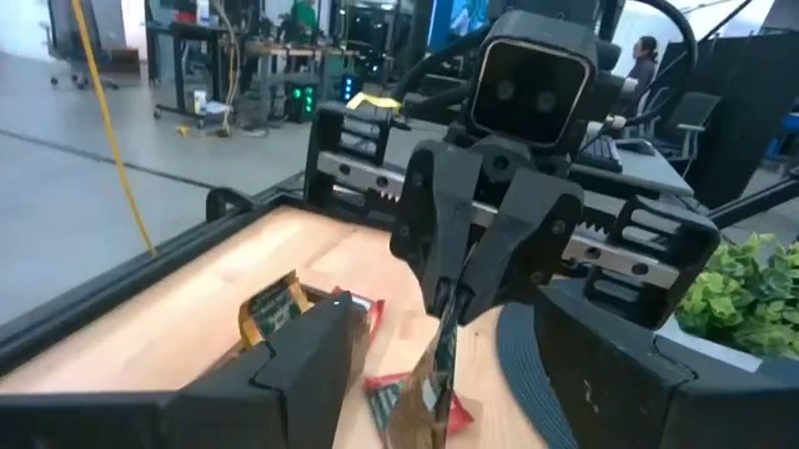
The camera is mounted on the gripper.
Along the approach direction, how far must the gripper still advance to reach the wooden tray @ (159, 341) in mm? Along the tool axis, the wooden tray sits beyond the tool tip by 197 mm.
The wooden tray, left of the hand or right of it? To reach the wooden tray, the hand has to go left.
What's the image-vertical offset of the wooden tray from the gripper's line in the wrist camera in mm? In the gripper's frame, the wooden tray sits relative to its pointing line, up or down, at 156 mm down.
